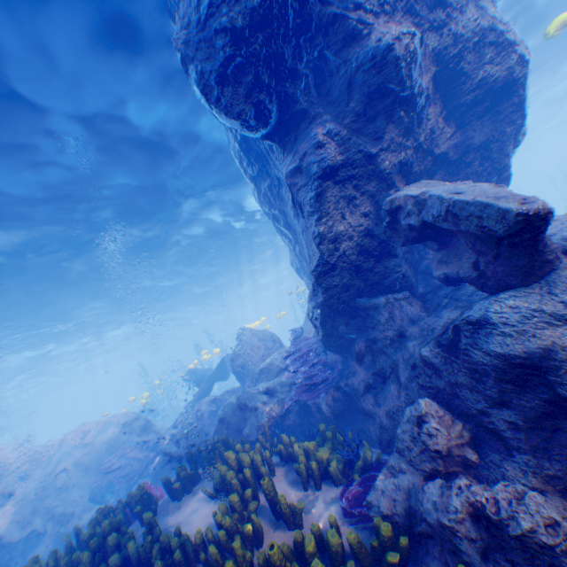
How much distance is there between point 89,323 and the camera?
88.8 feet

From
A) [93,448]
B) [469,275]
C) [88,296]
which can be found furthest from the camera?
[88,296]

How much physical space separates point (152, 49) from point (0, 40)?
133 inches

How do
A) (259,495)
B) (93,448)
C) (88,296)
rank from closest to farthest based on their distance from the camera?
(259,495) → (93,448) → (88,296)

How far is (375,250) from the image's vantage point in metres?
6.27

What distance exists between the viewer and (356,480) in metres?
4.91

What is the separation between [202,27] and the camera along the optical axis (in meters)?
5.20

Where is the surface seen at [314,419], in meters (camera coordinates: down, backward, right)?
(3.78, -7.89, 0.87)

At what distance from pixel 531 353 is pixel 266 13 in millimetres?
6555

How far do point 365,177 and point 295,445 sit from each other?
229 inches

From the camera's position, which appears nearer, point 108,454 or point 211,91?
point 211,91

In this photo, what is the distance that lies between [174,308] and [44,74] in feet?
104

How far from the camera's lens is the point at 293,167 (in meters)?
6.49

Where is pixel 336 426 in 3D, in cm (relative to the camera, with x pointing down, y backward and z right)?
(369, -730, 136)

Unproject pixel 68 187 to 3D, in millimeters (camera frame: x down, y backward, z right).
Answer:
(-3793, -11188, -8478)

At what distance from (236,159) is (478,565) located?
1183cm

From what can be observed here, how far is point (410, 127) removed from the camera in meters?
5.98

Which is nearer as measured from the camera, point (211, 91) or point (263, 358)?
point (211, 91)

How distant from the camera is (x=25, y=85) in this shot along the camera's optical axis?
7484 mm

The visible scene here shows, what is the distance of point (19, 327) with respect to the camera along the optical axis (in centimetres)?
2073

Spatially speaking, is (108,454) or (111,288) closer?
(108,454)

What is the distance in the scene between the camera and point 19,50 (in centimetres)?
681

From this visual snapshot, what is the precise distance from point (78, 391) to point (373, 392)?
83047mm
